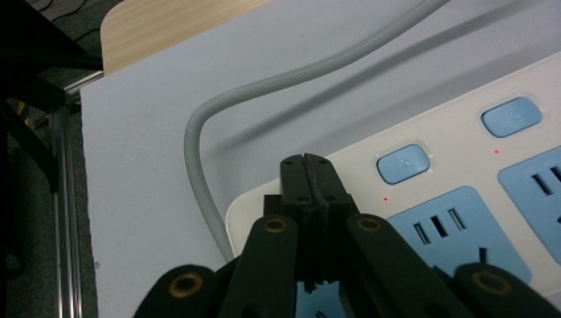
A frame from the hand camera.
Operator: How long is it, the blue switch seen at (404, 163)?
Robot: approx. 0.019 metres
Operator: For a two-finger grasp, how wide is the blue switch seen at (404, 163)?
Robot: approx. 0.012 metres
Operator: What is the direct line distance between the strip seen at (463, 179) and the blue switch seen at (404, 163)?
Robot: approx. 0.020 metres
